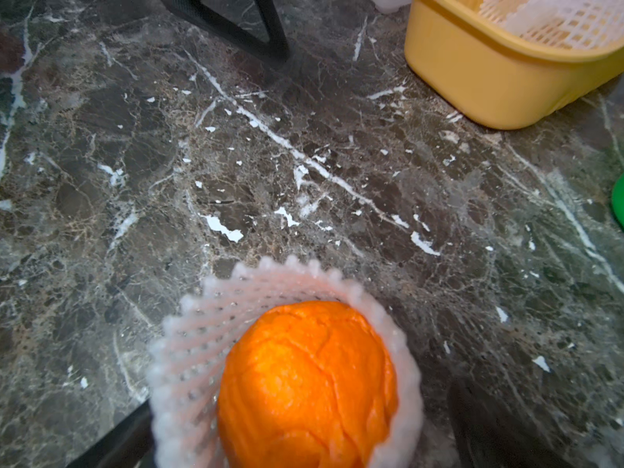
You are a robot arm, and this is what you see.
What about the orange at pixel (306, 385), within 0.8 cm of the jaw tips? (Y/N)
N.

